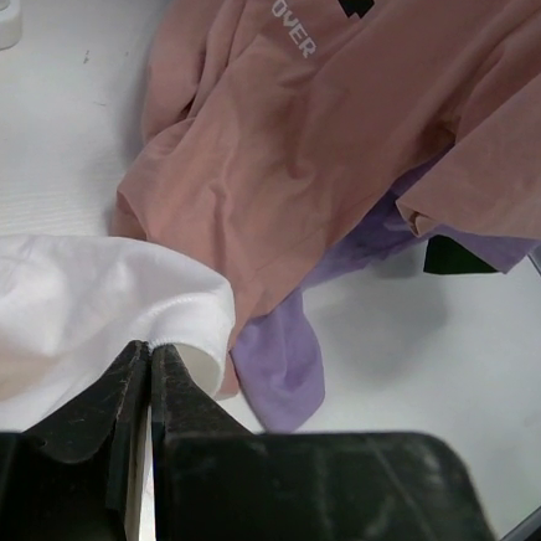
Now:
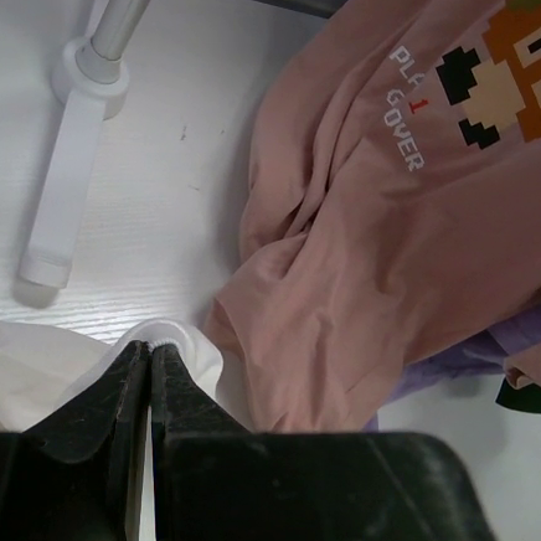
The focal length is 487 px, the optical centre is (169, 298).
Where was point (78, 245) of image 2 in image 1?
out of view
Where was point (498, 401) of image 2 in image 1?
[426, 269]
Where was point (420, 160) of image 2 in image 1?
[311, 45]
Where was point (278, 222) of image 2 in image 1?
[173, 117]
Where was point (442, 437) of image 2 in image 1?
[377, 314]
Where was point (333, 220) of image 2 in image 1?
[223, 103]
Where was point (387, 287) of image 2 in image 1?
[297, 171]
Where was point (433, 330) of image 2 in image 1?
[346, 205]
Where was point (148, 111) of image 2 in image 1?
[48, 39]
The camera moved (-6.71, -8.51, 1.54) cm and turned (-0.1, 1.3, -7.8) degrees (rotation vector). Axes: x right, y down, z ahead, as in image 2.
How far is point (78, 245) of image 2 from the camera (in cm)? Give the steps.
Match in image 1: out of view, so can't triangulate
Estimated depth ≈ 33.8 cm
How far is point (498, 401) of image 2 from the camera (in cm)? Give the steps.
Match in image 1: (426, 269)
Lens distortion: small
Without the rotation = (426, 269) rotated by (0.1, -1.3, 7.8) degrees = (414, 302)
Shift in y = 302 - 401 = -99 px
Pixels from centre = 302 - 298 = 4 px
Depth = (focal length · move down - pixels from centre · move ahead) / shift = (487 · (-8.51) - 4 · 1.54) / (-99) = (-4144.37 - 6.16) / (-99) = -4150.53 / (-99) = 41.9 cm
